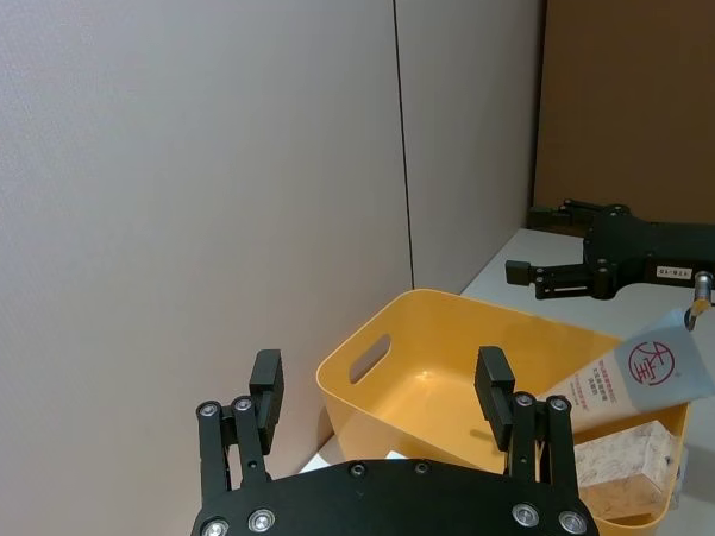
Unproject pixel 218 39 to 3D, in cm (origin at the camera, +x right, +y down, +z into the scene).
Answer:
(-9.5, -15.6, 32.1)

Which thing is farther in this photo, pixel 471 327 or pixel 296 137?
pixel 471 327

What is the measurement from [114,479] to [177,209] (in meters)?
0.19

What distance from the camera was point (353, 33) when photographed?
430mm

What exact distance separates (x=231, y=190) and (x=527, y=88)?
0.66 metres

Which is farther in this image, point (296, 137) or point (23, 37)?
point (296, 137)

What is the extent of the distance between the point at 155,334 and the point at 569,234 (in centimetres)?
81.2

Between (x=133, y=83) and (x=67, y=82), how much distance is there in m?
0.04

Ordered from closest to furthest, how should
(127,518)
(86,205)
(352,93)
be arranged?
1. (86,205)
2. (127,518)
3. (352,93)

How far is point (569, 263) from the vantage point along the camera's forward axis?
81.6cm

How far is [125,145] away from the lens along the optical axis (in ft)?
0.94

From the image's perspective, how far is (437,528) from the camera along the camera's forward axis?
0.11 metres

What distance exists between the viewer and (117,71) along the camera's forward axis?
272 millimetres

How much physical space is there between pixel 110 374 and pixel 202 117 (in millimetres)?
184

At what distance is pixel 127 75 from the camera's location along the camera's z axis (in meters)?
0.28

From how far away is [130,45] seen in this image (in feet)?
0.90

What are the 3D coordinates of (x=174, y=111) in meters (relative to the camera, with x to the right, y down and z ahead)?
(-0.119, -0.102, 0.306)

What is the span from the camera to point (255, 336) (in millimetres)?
407

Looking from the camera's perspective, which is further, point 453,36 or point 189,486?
point 453,36

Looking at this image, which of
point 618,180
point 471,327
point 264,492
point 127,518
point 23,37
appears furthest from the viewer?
point 618,180

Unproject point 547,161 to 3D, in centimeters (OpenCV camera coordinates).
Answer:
(36.6, -20.6, 89.6)

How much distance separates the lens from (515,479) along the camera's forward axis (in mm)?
125

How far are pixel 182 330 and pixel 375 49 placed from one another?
320mm
